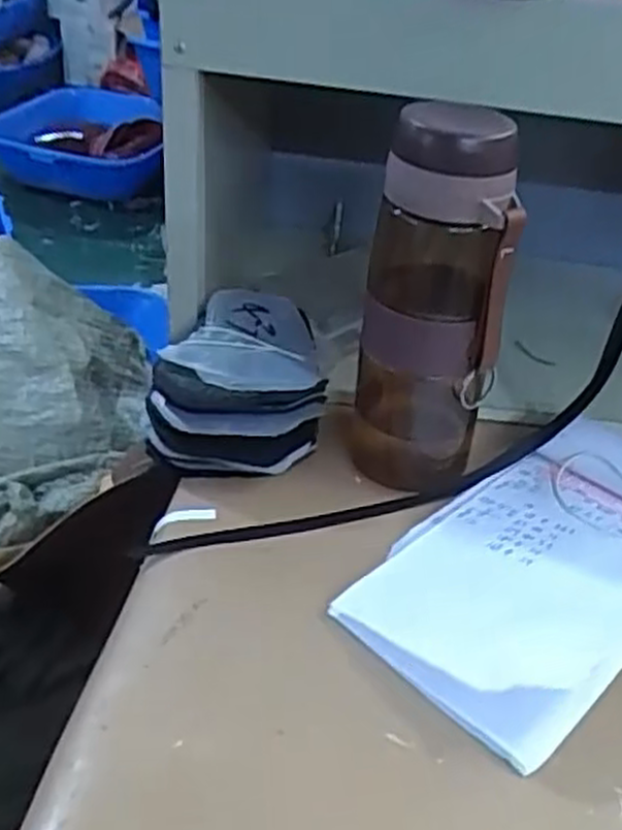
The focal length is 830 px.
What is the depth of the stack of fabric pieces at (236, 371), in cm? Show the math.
Endpoints: (236, 288), (236, 475)
Physical size ≈ 11.8 cm
Size in pixels = 475 − 288 = 187 px
Depth = focal length × physical size ÷ size in pixels = 830 × 11.8 ÷ 187 = 52.4 cm
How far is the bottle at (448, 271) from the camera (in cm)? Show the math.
Endpoints: (468, 104), (399, 490)
Physical size ≈ 22.9 cm
Size in pixels = √((468 − 399)² + (490 − 104)²) = 392 px
Depth = focal length × physical size ÷ size in pixels = 830 × 22.9 ÷ 392 = 48.5 cm
